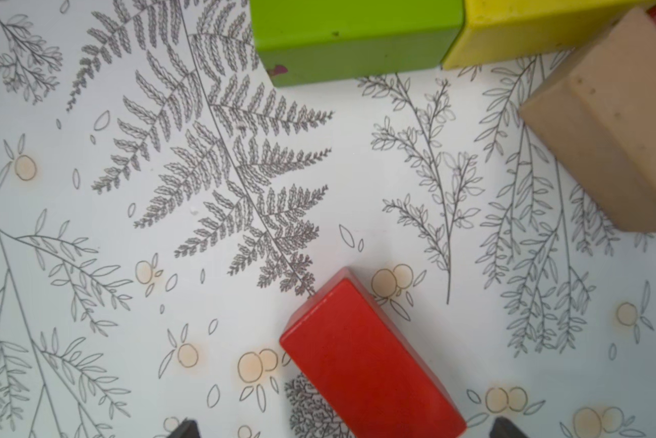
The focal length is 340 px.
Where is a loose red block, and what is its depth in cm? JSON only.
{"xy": [370, 375], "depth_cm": 10.7}
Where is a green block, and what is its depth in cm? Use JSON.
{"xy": [349, 3], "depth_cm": 9.8}
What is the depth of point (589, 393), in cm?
13.4
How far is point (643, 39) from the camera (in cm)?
10.0
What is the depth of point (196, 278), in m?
0.131
